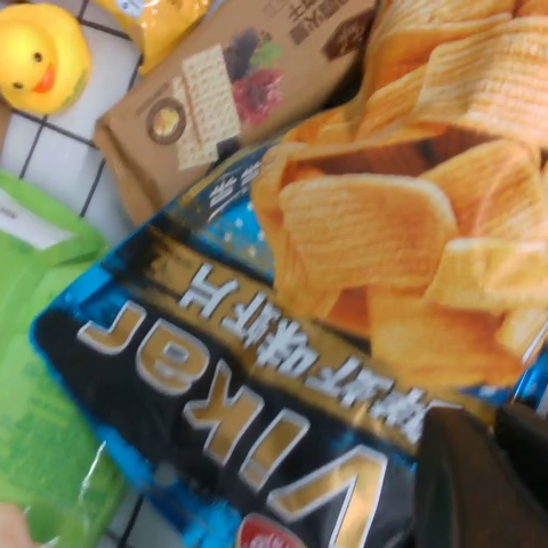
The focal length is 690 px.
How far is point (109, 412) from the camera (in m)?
0.24
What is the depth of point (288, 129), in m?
0.24
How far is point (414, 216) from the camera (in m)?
0.18
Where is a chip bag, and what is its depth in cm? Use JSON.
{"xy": [370, 268], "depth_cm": 19.2}
